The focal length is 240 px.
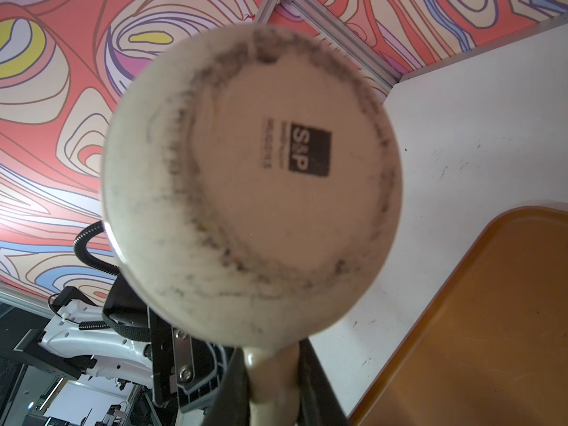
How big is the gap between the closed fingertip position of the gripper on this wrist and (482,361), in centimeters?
25.4

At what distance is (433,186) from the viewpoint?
1.263 ft

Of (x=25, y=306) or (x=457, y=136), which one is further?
(x=25, y=306)

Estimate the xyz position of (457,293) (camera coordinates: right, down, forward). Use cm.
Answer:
(19.5, 8.5, 28.2)

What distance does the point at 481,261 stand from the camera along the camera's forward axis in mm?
276

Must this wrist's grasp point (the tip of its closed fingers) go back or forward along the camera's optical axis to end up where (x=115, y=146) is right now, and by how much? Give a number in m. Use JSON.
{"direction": "back", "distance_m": 0.041}

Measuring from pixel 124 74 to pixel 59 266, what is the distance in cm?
53.6

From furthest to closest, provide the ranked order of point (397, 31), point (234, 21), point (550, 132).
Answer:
point (234, 21), point (397, 31), point (550, 132)

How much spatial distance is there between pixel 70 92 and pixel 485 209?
849mm

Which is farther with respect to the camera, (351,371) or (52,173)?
(52,173)

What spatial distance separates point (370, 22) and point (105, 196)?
27.59 inches

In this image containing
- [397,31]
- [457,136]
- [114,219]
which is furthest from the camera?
[397,31]

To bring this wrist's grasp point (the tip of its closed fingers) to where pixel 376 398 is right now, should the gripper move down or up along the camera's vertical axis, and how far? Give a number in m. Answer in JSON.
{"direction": "down", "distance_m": 0.168}

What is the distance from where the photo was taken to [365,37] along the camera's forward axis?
2.017ft

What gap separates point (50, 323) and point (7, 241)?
20.05 inches

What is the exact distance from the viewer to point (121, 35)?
0.545 metres

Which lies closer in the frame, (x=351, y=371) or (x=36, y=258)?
(x=351, y=371)

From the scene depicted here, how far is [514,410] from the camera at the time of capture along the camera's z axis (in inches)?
8.14

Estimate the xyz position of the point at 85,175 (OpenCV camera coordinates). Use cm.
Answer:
(-52.9, -9.2, 60.1)

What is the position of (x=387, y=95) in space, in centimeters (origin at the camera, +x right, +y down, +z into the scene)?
(29.2, -31.4, 69.7)

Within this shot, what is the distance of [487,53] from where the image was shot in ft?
1.367

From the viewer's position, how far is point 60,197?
0.601 metres

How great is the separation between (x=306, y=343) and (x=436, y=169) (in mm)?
412

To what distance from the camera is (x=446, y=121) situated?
425 mm

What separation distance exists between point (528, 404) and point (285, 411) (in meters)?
0.257

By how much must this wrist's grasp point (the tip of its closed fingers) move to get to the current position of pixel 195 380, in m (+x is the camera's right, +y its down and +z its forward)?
(-0.042, 0.036, 0.035)

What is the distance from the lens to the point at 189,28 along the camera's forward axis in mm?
572
